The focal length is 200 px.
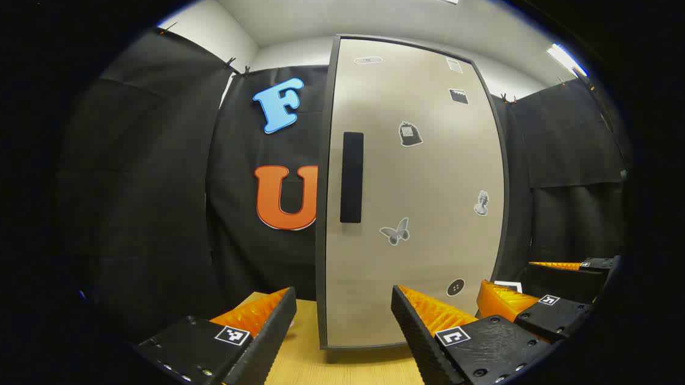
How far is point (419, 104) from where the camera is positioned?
0.307 m

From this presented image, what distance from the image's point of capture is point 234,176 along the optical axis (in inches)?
29.41

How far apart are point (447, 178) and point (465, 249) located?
0.153 meters

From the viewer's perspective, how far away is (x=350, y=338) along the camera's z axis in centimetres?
28.4

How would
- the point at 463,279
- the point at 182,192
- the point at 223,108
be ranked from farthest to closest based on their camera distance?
the point at 223,108, the point at 182,192, the point at 463,279

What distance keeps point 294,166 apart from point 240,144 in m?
0.294

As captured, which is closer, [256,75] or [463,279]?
[463,279]

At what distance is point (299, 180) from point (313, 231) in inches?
9.27

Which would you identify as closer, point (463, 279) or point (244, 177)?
point (463, 279)

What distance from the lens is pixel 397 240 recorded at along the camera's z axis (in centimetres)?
29.3

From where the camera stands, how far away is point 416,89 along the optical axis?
1.014 feet

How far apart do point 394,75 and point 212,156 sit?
2.715ft

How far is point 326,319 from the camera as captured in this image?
28.5cm

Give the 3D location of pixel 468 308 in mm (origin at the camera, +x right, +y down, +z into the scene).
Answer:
(274, 282, 283)

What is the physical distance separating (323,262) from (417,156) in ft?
0.816

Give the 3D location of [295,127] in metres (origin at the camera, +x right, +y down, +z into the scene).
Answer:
(-0.205, -0.321, 0.787)

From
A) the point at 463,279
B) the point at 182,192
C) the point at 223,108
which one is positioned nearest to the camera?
the point at 463,279

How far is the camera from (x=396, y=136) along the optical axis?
0.303m

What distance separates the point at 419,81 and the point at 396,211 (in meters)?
0.297

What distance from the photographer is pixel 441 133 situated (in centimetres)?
30.4

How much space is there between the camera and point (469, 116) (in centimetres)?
30.6

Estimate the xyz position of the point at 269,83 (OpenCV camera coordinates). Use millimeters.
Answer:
(-379, -650, 814)

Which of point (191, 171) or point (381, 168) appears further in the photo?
point (191, 171)
